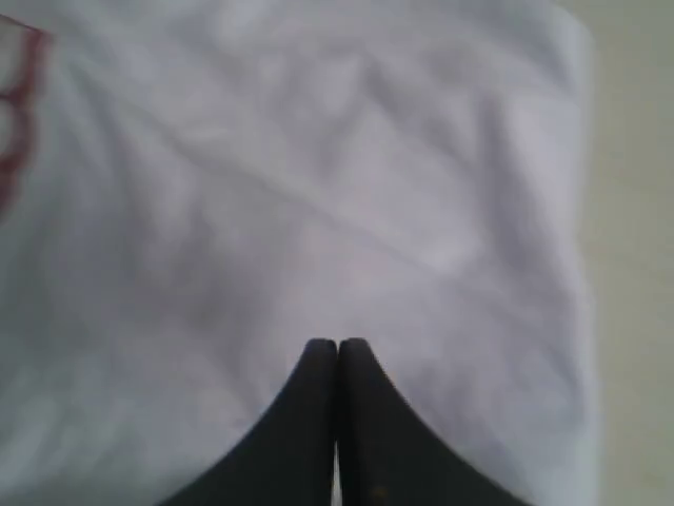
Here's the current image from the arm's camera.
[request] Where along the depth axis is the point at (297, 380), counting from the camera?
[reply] about 95 millimeters
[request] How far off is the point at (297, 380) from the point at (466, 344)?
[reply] about 109 millimeters
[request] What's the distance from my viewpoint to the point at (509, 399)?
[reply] about 181 millimeters
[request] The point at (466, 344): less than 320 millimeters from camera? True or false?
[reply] true
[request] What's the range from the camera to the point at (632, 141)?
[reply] about 187 millimeters
